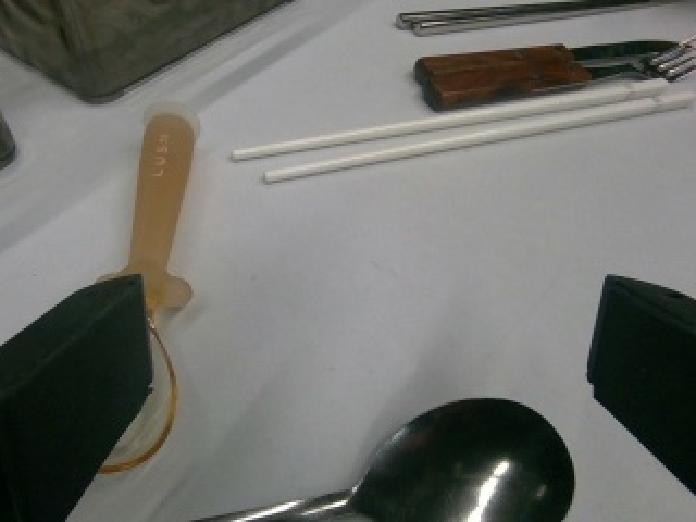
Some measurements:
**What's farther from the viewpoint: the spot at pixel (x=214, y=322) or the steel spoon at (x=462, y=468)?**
The spot at pixel (x=214, y=322)

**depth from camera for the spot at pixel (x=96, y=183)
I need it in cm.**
Roughly 16.7 centimeters

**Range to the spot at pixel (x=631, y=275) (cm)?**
Roughly 18.5 centimeters

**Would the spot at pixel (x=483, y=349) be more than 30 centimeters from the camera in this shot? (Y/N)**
N

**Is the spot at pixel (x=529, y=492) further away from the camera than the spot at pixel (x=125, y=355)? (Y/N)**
Y

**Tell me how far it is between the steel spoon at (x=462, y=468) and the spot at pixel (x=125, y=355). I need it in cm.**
Roughly 8.2 centimeters

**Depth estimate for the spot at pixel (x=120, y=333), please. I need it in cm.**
Roughly 7.3 centimeters

